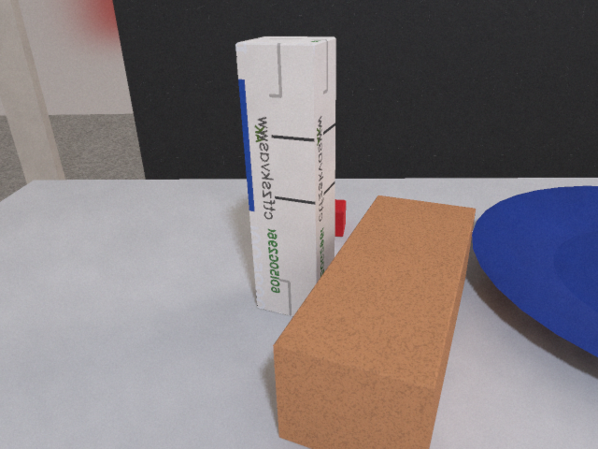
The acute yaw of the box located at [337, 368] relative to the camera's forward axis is 24 degrees.
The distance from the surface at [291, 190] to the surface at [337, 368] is 4 in.
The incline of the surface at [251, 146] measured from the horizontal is 90 degrees.
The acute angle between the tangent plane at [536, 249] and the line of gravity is 73 degrees.
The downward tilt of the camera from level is 27 degrees.
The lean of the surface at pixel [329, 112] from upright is 0 degrees.
